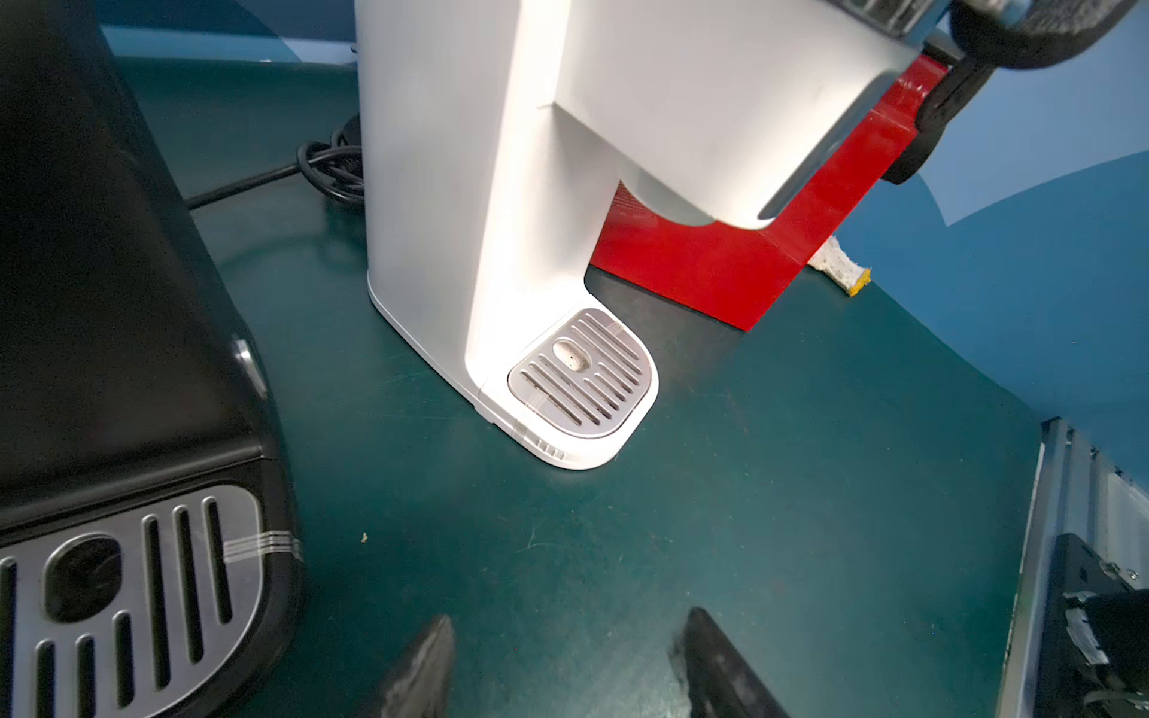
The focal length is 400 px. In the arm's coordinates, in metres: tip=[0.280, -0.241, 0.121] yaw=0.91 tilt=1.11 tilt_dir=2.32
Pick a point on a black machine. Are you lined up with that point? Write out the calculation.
Black machine: at (153, 569)
Going straight down, the gripper lands at: (494, 632)
Gap right in the image ≈ -0.127 m
Gap up in the image ≈ 0.015 m
Image right, in the arm's axes = (cos(yaw), sin(yaw)) = (cos(0.91), sin(0.91)) = (0.614, 0.790)
Image up, in the arm's axes = (-sin(yaw), cos(yaw)) = (-0.790, 0.614)
Move = gap right × image right + gap up × image up = -0.127 × (0.614, 0.790) + 0.015 × (-0.790, 0.614) = (-0.090, -0.091) m
Target = tip + move = (0.280, -0.241) + (-0.090, -0.091) = (0.190, -0.332) m
Distance to move = √((-0.090)² + (-0.091)²) = 0.128 m
Lined up (within 0.02 m)? 0.128 ≥ 0.02, so no
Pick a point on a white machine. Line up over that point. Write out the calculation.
White machine: at (524, 103)
Going straight down, the gripper lands at: (494, 632)
Gap right in the image ≈ -0.027 m, ignoring height (the point only appears right of the landing spot because of the viewpoint)
Gap up in the image ≈ 0.134 m
Image right, in the arm's axes = (cos(yaw), sin(yaw)) = (cos(0.91), sin(0.91)) = (0.614, 0.790)
Image up, in the arm's axes = (-sin(yaw), cos(yaw)) = (-0.790, 0.614)
Move = gap right × image right + gap up × image up = -0.027 × (0.614, 0.790) + 0.134 × (-0.790, 0.614) = (-0.122, 0.061) m
Target = tip + move = (0.280, -0.241) + (-0.122, 0.061) = (0.158, -0.180) m
Distance to move = √((-0.122)² + 0.061²) = 0.136 m
Lined up already (within 0.02 m)? 0.136 ≥ 0.02, so no
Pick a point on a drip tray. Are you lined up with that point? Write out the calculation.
Drip tray: at (584, 375)
Going straight down, the gripper lands at: (494, 632)
Gap right in the image ≈ 0.038 m
Gap up in the image ≈ 0.123 m
Image right, in the arm's axes = (cos(yaw), sin(yaw)) = (cos(0.91), sin(0.91)) = (0.614, 0.790)
Image up, in the arm's axes = (-sin(yaw), cos(yaw)) = (-0.790, 0.614)
Move = gap right × image right + gap up × image up = 0.038 × (0.614, 0.790) + 0.123 × (-0.790, 0.614) = (-0.074, 0.106) m
Target = tip + move = (0.280, -0.241) + (-0.074, 0.106) = (0.206, -0.135) m
Distance to move = √((-0.074)² + 0.106²) = 0.129 m
Lined up (within 0.02 m)? 0.129 ≥ 0.02, so no
